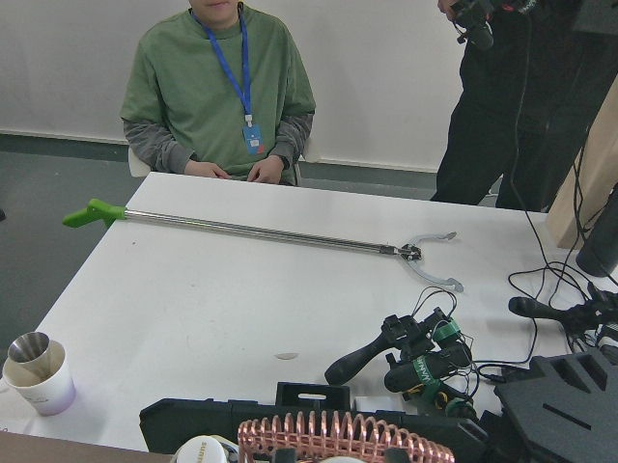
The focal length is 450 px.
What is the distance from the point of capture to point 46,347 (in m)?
0.56

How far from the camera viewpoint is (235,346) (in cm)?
72.1

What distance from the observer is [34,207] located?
2185 millimetres

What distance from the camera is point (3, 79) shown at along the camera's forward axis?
2.28m

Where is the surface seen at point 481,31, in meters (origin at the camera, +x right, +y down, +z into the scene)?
(0.242, -0.286, 0.631)

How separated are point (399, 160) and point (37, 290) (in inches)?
71.06

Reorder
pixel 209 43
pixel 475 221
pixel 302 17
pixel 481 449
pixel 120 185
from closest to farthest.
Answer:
pixel 481 449 < pixel 475 221 < pixel 209 43 < pixel 302 17 < pixel 120 185

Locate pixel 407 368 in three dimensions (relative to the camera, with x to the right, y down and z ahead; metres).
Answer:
(0.132, 0.183, 0.610)

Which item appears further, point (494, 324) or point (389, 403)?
point (494, 324)

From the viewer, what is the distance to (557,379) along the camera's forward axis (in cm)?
56.3

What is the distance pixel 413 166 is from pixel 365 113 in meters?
0.41

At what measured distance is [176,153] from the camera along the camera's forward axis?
50.80 inches

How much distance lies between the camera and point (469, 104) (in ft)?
4.04

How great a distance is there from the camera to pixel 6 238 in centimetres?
200.7

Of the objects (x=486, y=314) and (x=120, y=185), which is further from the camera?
(x=120, y=185)

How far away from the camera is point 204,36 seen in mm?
1260

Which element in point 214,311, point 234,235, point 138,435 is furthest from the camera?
point 234,235

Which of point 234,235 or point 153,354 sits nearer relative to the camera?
point 153,354

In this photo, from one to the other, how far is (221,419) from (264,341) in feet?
0.81

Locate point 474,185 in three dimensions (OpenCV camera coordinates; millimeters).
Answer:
(495, -145, 1348)

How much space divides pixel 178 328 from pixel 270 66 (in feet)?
2.98

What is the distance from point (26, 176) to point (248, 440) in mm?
2677

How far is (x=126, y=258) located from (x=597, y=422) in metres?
0.78
